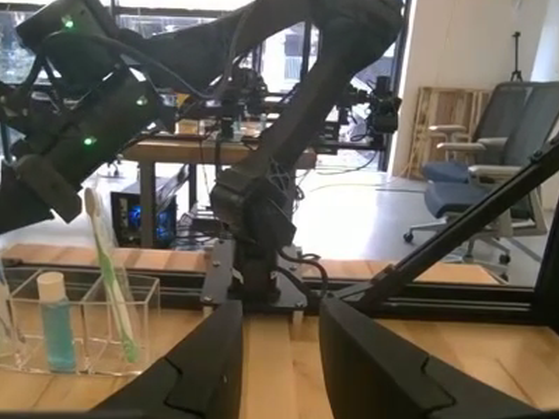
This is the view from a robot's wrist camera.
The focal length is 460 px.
Pulling the white cap at [52, 290] to centre it in the picture: is the trailing edge its right or left side? Left.
Measuring x from the photo's centre, increasing to the left, is the toothbrush at [121, 304]'s horizontal error negative or positive? Positive.
To push the toothbrush at [121, 304] aside, should the gripper travel along the left or right part of the frame? Left.
